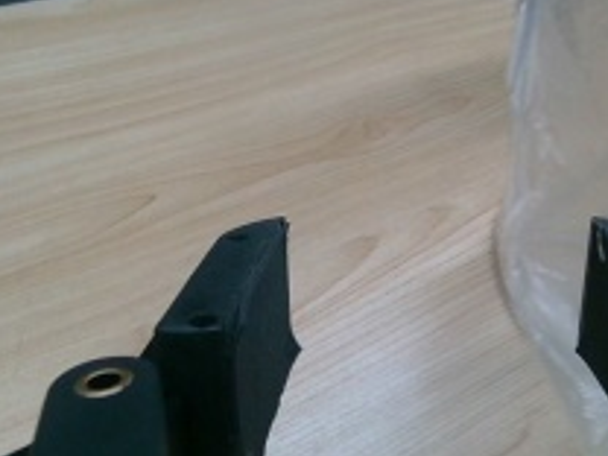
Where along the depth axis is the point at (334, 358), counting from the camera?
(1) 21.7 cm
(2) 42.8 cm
1

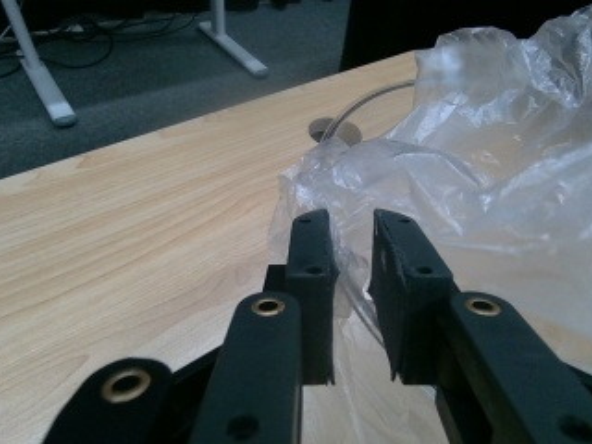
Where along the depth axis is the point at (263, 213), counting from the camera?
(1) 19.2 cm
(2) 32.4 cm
2

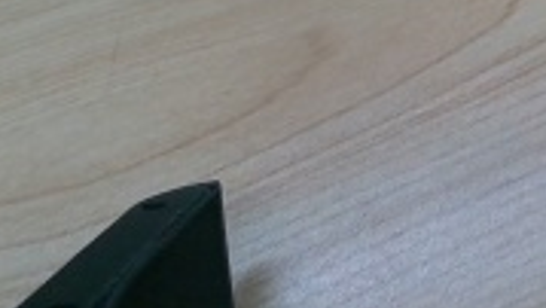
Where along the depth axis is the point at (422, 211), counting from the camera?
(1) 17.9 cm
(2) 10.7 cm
2

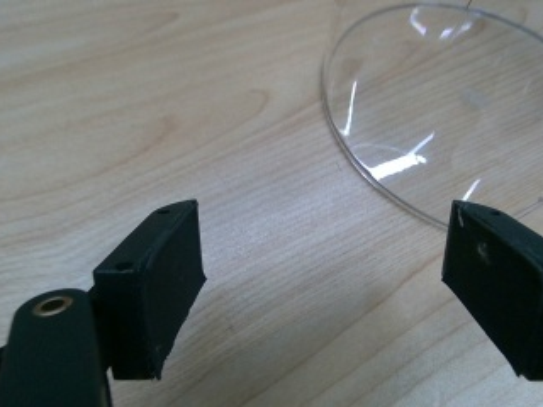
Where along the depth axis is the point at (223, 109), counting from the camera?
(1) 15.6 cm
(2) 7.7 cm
1

